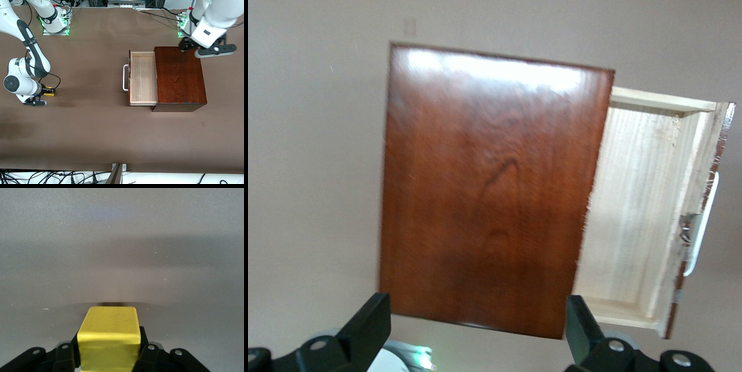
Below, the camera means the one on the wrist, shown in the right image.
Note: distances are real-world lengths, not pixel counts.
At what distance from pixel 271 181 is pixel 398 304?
41.3 centimetres

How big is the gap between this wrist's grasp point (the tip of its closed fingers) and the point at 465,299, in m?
0.233

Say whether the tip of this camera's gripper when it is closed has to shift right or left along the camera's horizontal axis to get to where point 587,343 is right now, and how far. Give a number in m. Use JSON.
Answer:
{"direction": "right", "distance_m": 0.045}

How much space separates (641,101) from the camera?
38.6 cm

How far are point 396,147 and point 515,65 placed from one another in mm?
165

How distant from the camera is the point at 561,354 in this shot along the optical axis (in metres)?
0.620

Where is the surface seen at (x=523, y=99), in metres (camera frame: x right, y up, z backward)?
(0.029, 0.100, -0.334)

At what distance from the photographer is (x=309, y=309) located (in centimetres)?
63.7

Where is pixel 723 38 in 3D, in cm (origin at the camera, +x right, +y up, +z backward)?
(38.3, 25.4, -50.3)

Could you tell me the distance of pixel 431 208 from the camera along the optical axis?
0.363m

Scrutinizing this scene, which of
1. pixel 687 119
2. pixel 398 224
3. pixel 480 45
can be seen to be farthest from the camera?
pixel 480 45

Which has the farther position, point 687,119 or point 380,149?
point 380,149

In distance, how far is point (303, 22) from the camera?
1.744 ft

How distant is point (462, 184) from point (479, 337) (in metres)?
0.411

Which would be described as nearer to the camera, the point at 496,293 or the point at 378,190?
the point at 496,293

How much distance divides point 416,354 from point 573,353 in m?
0.614

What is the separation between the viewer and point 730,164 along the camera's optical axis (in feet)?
1.783

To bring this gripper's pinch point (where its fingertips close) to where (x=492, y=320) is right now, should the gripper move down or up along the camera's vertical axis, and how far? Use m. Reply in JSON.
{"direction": "down", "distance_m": 0.108}

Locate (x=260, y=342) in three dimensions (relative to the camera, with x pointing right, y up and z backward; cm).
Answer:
(-52.3, -33.7, -65.8)

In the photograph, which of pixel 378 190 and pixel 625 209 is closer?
pixel 625 209

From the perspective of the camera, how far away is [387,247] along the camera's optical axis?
37.5 centimetres

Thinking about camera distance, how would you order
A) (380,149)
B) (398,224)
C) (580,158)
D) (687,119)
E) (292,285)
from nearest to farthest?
(580,158) < (398,224) < (687,119) < (380,149) < (292,285)

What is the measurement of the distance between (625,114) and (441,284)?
0.341 meters

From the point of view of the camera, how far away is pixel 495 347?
62.4 cm

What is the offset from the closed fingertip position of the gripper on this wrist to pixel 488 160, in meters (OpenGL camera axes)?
(0.000, 0.095, -0.185)

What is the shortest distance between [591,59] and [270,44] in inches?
22.72

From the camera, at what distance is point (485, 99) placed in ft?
1.102
